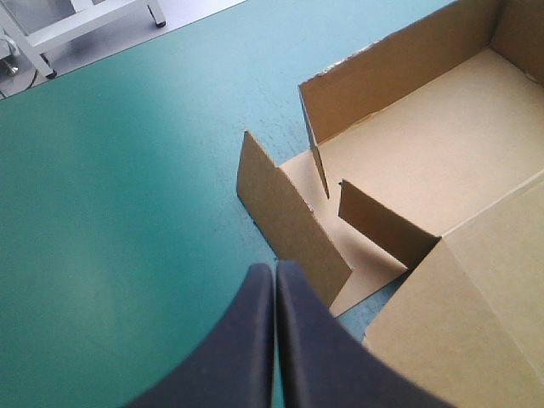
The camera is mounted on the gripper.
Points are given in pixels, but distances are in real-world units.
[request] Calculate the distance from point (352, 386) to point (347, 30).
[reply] About 60.2 cm.
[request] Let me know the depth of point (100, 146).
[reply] About 55.5 cm.
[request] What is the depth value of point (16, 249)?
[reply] About 49.0 cm.
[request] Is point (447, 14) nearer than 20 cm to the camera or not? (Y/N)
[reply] N.
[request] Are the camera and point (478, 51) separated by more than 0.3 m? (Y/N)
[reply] Y.
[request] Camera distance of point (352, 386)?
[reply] About 6.2 cm.
